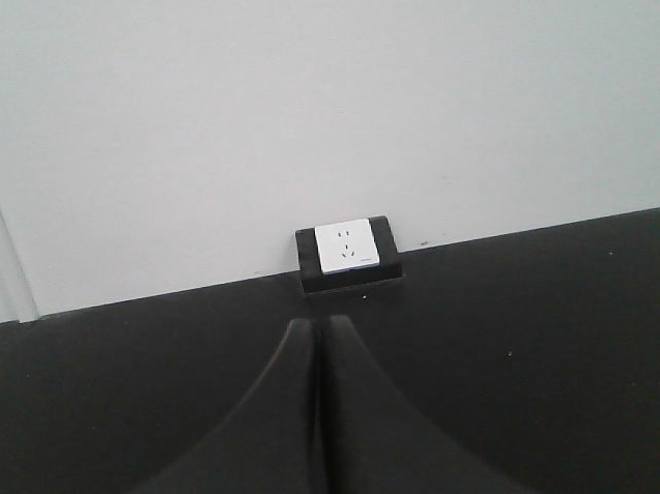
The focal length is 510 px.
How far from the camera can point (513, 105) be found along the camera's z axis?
0.754 metres

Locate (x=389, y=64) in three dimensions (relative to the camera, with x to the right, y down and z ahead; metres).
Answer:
(0.084, -0.259, 0.712)

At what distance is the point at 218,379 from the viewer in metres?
0.579

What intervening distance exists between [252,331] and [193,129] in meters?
0.301

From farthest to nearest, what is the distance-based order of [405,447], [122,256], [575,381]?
[122,256], [575,381], [405,447]

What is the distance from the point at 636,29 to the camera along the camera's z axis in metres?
0.729

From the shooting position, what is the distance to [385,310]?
663 millimetres

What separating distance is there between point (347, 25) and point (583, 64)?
0.352 metres

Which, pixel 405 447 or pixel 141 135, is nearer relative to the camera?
pixel 405 447

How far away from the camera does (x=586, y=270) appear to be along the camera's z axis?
0.681 meters

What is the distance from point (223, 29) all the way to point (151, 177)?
0.236 meters

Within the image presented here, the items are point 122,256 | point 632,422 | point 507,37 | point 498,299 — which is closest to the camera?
point 632,422

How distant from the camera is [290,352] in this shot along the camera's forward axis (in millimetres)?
97

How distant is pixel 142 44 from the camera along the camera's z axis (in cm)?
66.7

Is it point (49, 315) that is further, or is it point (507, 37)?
point (49, 315)

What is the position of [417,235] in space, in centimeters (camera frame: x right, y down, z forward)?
(14.0, -1.9, 82.0)

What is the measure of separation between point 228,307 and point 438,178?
1.226ft

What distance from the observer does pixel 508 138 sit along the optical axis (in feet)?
2.535

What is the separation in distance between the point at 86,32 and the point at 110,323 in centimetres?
40.5

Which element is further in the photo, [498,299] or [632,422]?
[498,299]

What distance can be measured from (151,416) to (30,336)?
0.329 meters

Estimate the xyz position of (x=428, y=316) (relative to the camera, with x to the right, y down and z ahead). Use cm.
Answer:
(12.1, 8.6, 63.5)

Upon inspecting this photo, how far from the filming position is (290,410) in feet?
0.256
